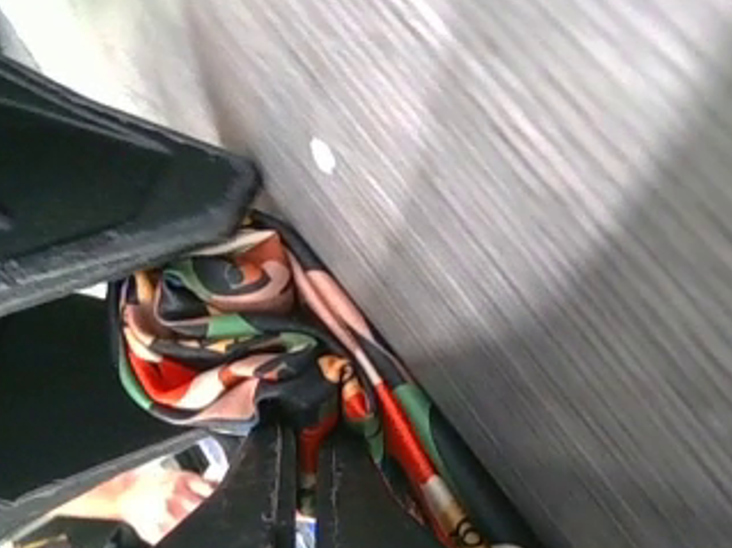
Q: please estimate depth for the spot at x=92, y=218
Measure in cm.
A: Maybe 13.1 centimeters.
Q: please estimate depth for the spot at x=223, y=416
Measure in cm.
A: Maybe 14.2 centimeters.
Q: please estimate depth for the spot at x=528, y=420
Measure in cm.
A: Maybe 9.6 centimeters.
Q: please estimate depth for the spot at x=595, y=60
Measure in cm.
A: Maybe 5.6 centimeters.
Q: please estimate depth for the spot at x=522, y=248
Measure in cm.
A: Maybe 7.8 centimeters.
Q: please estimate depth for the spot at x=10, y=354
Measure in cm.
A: Maybe 19.9 centimeters.
